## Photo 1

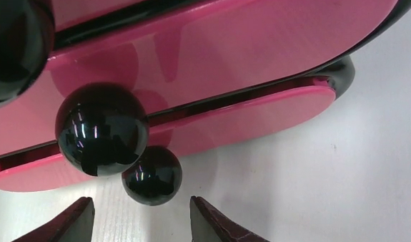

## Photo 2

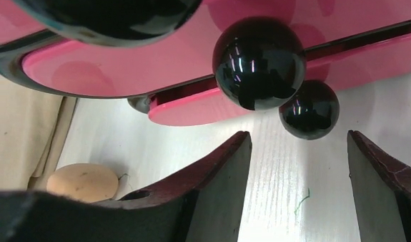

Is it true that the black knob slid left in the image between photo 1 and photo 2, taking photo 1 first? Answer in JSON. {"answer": "no"}
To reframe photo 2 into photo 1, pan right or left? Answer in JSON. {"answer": "right"}
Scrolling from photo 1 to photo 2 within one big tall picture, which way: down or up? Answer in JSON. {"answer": "down"}
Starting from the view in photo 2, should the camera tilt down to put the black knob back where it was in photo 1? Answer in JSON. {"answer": "no"}
